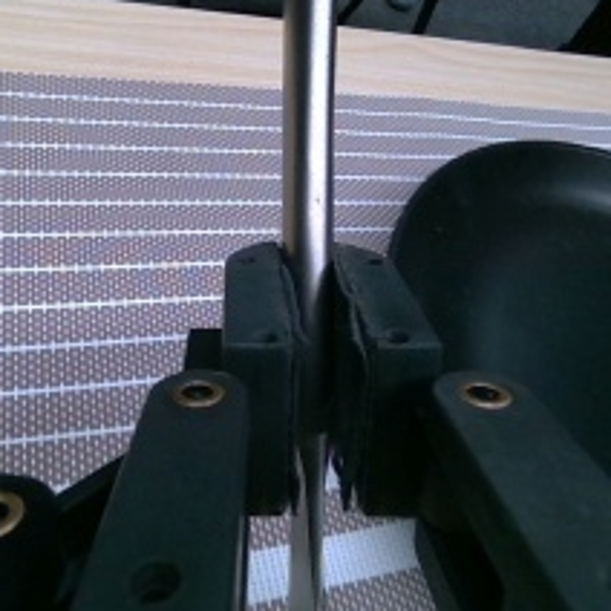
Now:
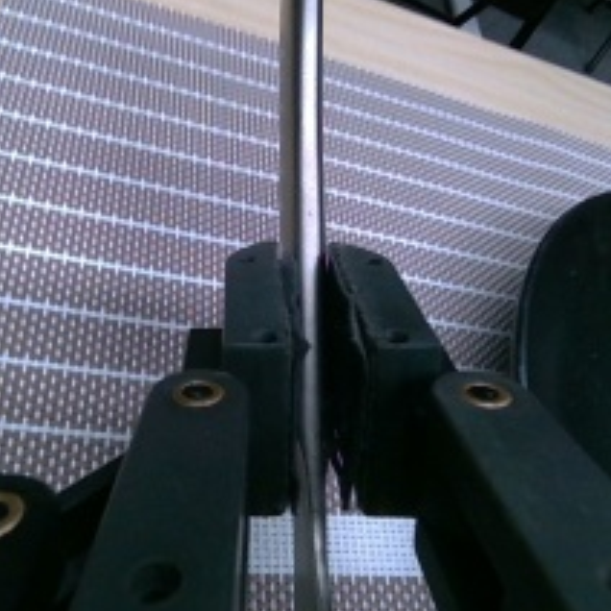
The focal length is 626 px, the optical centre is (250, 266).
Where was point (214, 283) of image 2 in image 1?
[151, 301]
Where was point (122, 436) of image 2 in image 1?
[99, 431]
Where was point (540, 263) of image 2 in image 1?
[405, 223]
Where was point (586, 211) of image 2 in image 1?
[446, 172]
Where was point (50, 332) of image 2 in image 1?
[30, 367]
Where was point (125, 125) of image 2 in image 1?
[58, 188]
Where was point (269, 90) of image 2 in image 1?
[173, 127]
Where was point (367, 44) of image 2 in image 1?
[255, 62]
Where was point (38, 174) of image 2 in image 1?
out of view
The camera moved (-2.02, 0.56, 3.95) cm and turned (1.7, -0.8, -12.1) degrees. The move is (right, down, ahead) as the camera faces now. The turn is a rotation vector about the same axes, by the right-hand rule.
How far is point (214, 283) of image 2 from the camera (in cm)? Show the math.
In image 1: (151, 301)
Lens distortion: small
Corrected for the turn = (151, 301) rotated by (-1.7, 0.8, 12.1) degrees = (153, 299)
Shift in x = 153 − 214 = -61 px
Pixels from centre = 153 − 250 = -97 px
Depth = (focal length × move right − pixels from centre × move ahead) ÷ shift = (626 × (-2.02) − (-97) × 3.95) ÷ (-61) = (-1264.52 − (-383.15)) ÷ (-61) = -881.37 ÷ (-61) = 14.4 cm
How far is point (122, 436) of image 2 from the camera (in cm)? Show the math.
In image 1: (99, 431)
Lens distortion: small
Corrected for the turn = (99, 431) rotated by (-1.7, 0.8, 12.1) degrees = (74, 416)
Shift in x = 74 − 122 = -48 px
Pixels from centre = 74 − 250 = -176 px
Depth = (focal length × move right − pixels from centre × move ahead) ÷ shift = (626 × (-2.02) − (-176) × 3.95) ÷ (-48) = (-1264.52 − (-695.2)) ÷ (-48) = -569.32 ÷ (-48) = 11.9 cm
